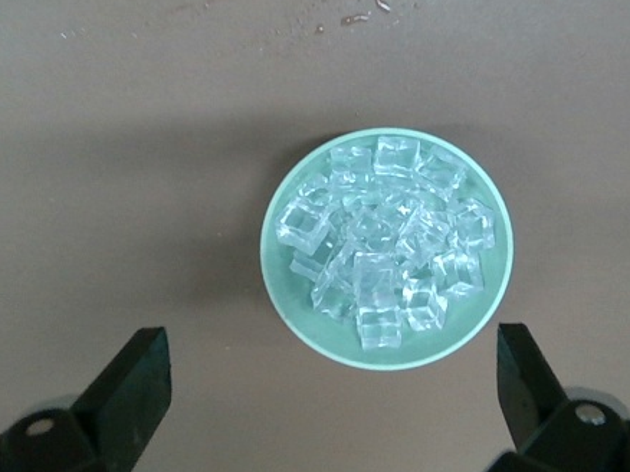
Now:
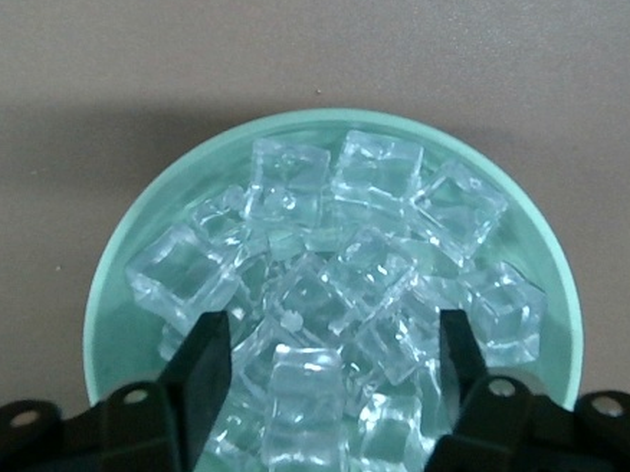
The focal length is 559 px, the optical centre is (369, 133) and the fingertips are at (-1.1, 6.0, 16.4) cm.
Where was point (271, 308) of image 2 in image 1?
[348, 237]
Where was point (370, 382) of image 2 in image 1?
[406, 268]
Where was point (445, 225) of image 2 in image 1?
[436, 181]
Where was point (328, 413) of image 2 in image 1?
[387, 286]
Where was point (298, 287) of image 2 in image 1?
[361, 224]
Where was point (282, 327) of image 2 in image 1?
[356, 246]
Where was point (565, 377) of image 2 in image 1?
[505, 258]
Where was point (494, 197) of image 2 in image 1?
[460, 164]
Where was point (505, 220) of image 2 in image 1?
[469, 175]
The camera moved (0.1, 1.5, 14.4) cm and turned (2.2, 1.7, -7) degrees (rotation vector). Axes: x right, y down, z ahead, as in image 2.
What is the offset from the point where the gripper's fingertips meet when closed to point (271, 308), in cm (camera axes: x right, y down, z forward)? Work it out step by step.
In image 1: (348, 237)
Lens distortion: small
With the camera's turn undone = (348, 237) rotated by (-2.2, -1.7, 7) degrees = (317, 255)
Parallax in y = 255 - 308 = -53 px
Pixels from centre = 255 - 133 = 122 px
Depth = (focal length × move down - pixels from centre × move ahead) / parallax = (559 × 1.5 - 122 × 14.4) / (-53) = (838.5 - 1756.8) / (-53) = -918.3 / (-53) = 17.3 cm
Right of the camera = (x - centre x) × depth / focal length = (271 - 369) × 17.3 / 559 = -3.0 cm
Down from the camera = (y - centre y) × depth / focal length = (308 - 133) × 17.3 / 559 = 5.4 cm
Offset = (right, down, depth) - fingertips = (-3.0, 5.4, 17.3) - (-1.1, 6.0, 16.4) = (-1.9, -0.6, 0.9) cm
Is that point where the fingertips would close? maybe
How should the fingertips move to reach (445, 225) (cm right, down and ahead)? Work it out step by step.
In image 1: (436, 181)
Lens distortion: small
With the camera's turn undone = (436, 181) rotated by (-2.2, -1.7, 7) degrees = (412, 209)
Parallax in x = 412 - 445 = -33 px
Pixels from centre = 412 - 369 = 43 px
Depth = (focal length × move right - pixels from centre × move ahead) / parallax = (559 × 0.1 - 43 × 14.4) / (-33) = (55.9 - 619.2) / (-33) = -563.3 / (-33) = 17.1 cm
Right of the camera = (x - centre x) × depth / focal length = (445 - 369) × 17.1 / 559 = 2.3 cm
Down from the camera = (y - centre y) × depth / focal length = (225 - 133) × 17.1 / 559 = 2.8 cm
Offset = (right, down, depth) - fingertips = (2.3, 2.8, 17.1) - (-1.1, 6.0, 16.4) = (3.4, -3.2, 0.7) cm
Is that point where the fingertips would close? no
